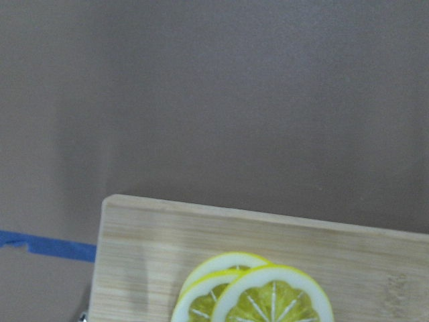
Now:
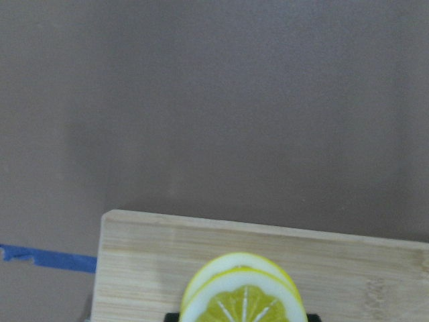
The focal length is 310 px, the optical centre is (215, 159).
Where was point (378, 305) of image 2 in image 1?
[398, 302]
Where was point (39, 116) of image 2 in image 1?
[36, 91]
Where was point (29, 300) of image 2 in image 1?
[23, 290]
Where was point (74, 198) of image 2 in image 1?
[73, 181]
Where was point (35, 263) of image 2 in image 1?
[29, 250]
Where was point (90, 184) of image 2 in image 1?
[90, 167]
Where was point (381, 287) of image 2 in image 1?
[403, 283]
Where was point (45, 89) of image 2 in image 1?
[43, 62]
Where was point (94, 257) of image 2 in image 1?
[94, 246]
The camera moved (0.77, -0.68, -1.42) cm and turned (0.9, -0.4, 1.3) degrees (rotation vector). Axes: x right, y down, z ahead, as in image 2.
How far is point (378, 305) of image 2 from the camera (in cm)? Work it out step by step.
In image 1: (398, 302)
Lens distortion: small
Corrected for the turn = (398, 302) rotated by (-0.9, 0.4, -1.3) degrees = (406, 304)
Disparity in x = 406 - 378 = 28 px
Pixels from centre = 406 - 215 = 191 px
Depth = (focal length * move right - pixels from centre * move ahead) / disparity = (310 * 0.77 - 191 * (-1.42)) / 28 = (238.7 - (-271.22)) / 28 = 509.92 / 28 = 18.2 cm
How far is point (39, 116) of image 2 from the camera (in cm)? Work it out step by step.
In image 1: (36, 91)
Lens distortion: small
Corrected for the turn = (36, 91) rotated by (-0.9, 0.4, -1.3) degrees = (38, 100)
Disparity in y = 100 - 116 = -16 px
Pixels from centre = 100 - 159 = -59 px
Depth = (focal length * move down - pixels from centre * move ahead) / disparity = (310 * (-0.68) - (-59) * (-1.42)) / (-16) = (-210.8 - 83.78) / (-16) = -294.58 / (-16) = 18.4 cm
